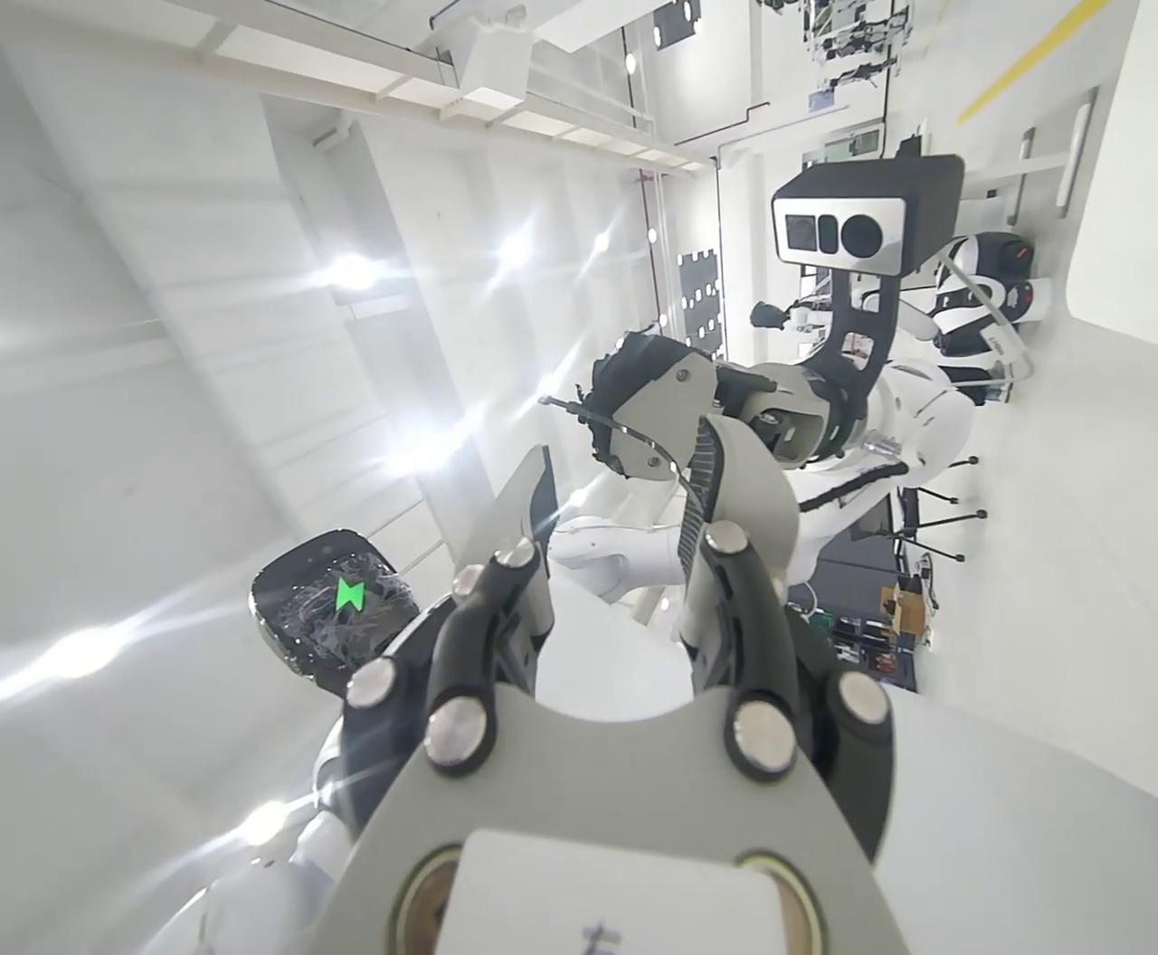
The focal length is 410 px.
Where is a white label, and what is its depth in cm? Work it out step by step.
Location: (525, 893)
Endpoints: (452, 892), (777, 892)
Size in pixels = 777 - 452 = 325 px
Physical size: about 3.9 cm
Distance = focal length * physical size / size in pixels = 410 * 3.9 / 325 = 4.9 cm
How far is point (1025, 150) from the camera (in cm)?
205.5
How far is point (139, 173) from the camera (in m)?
1.931
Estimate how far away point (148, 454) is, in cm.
231.2
